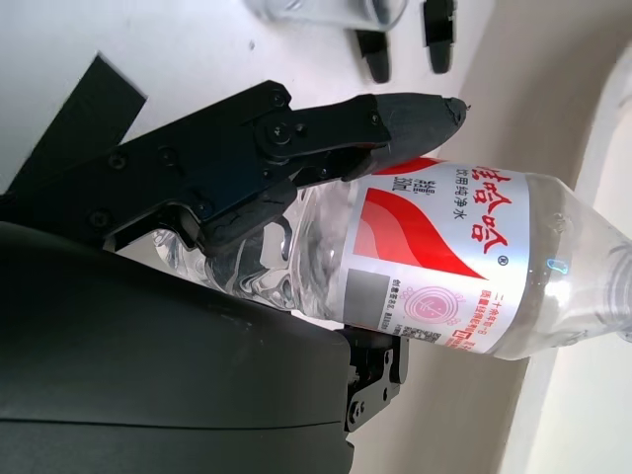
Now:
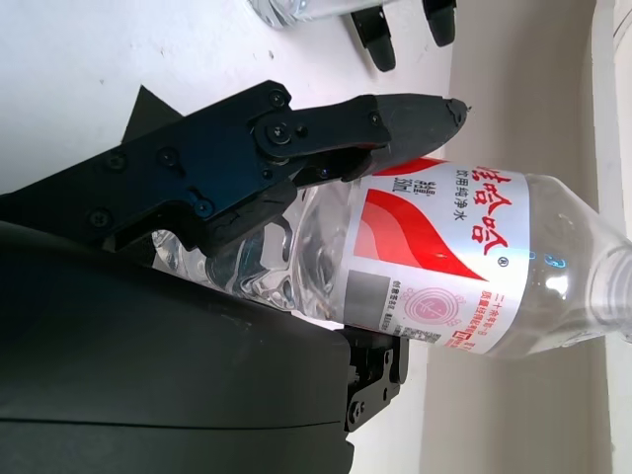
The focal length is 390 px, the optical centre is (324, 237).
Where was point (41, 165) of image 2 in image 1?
out of view
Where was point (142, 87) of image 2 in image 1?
[98, 57]
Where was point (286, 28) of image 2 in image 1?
[274, 22]
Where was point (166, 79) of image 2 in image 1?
[127, 51]
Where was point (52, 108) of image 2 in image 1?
out of view
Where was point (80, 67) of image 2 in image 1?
[33, 26]
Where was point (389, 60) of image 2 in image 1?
[383, 71]
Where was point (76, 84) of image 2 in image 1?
[26, 41]
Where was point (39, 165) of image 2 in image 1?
out of view
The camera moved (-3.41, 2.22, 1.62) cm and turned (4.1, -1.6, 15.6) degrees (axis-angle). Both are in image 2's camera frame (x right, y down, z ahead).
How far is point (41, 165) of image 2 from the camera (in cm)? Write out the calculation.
In image 1: out of view, so can't triangulate
Estimated depth ≈ 12.2 cm
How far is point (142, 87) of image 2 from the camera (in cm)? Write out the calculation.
In image 1: (98, 57)
Lens distortion: small
Corrected for the turn = (98, 57) rotated by (-4.1, 1.6, -15.6) degrees = (83, 155)
Parallax in y = 155 - 87 = 68 px
Pixels from centre = 155 - 237 = -82 px
Depth = (focal length * move down - pixels from centre * move ahead) / parallax = (390 * 2.22 - (-82) * 1.62) / 68 = (865.8 - (-132.84)) / 68 = 998.64 / 68 = 14.7 cm
